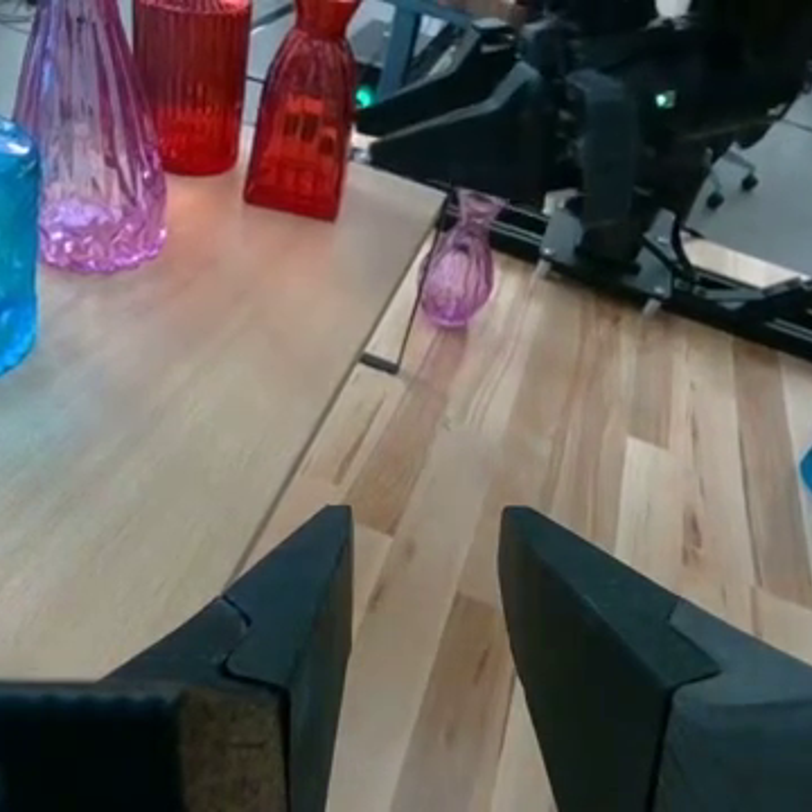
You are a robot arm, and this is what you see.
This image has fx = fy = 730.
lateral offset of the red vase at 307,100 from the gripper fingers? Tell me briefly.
1.7 inches left, approximately.
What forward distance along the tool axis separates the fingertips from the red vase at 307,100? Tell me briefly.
The red vase at 307,100: 11.7 inches.
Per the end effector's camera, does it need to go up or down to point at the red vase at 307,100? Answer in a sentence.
Shift up, then it points at the red vase at 307,100.
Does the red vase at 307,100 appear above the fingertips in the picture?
Yes.
